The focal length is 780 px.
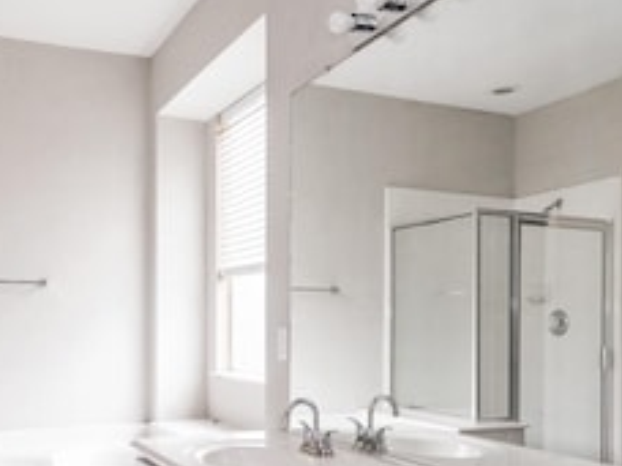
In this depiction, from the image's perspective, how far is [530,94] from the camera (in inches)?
68.9

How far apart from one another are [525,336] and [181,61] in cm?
267

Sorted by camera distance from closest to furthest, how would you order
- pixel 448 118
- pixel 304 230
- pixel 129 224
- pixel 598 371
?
pixel 598 371, pixel 448 118, pixel 304 230, pixel 129 224

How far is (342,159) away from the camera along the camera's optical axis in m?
2.39

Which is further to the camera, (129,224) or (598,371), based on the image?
(129,224)

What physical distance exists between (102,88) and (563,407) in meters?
3.40

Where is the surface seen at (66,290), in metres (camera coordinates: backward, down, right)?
(-4.12, 0.32, -1.32)

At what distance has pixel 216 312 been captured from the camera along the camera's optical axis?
4.24 metres

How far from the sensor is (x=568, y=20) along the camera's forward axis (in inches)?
66.7

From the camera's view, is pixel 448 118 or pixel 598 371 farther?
pixel 448 118

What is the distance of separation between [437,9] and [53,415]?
301cm

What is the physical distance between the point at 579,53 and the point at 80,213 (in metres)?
3.11

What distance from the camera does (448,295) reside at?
1939 millimetres

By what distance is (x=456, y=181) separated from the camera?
1910 millimetres

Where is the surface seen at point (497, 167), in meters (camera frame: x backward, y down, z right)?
(-1.79, -0.13, 0.40)

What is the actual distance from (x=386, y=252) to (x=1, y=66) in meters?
2.79

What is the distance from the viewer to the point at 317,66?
8.52 ft

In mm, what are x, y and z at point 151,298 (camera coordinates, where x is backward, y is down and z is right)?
(-4269, 375, -894)

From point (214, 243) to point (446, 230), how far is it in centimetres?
249

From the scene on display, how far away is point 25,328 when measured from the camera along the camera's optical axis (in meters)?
4.00

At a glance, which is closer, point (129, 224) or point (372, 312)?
point (372, 312)

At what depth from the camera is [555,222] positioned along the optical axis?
5.42ft

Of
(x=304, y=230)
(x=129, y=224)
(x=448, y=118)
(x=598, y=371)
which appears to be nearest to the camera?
(x=598, y=371)
